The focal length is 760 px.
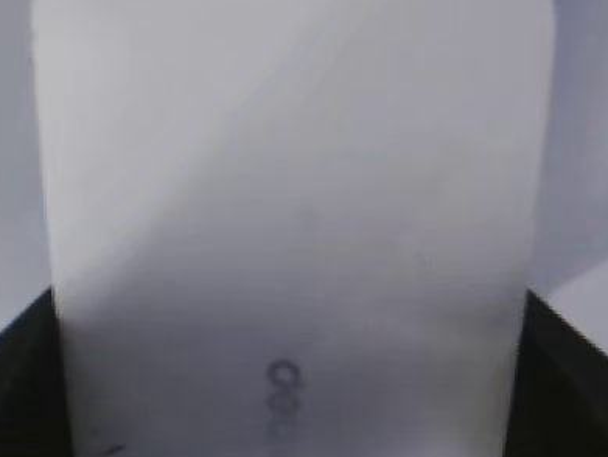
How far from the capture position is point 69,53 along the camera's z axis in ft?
0.28

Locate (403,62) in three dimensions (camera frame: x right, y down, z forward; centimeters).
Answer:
(1.2, -1.9, 8.7)

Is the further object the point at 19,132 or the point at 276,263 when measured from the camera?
the point at 19,132

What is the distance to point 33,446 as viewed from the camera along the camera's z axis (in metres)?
0.09

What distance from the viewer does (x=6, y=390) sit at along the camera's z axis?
86mm

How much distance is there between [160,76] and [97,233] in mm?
22

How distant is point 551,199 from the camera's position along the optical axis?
14.4cm

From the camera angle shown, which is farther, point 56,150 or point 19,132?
point 19,132

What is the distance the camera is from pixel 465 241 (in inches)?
3.75

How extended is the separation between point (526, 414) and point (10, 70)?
0.10m

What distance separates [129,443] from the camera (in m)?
0.11

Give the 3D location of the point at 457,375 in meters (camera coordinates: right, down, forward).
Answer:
(0.020, 0.019, 0.102)

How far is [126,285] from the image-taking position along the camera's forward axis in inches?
3.83

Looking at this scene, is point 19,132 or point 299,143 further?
point 19,132

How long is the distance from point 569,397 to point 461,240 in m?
0.02

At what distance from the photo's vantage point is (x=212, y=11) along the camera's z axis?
0.09 m

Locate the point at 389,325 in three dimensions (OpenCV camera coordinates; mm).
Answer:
(11, 12, 99)

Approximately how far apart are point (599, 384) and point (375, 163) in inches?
1.39

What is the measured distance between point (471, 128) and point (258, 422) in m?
0.05

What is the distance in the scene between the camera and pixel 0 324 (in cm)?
16.1
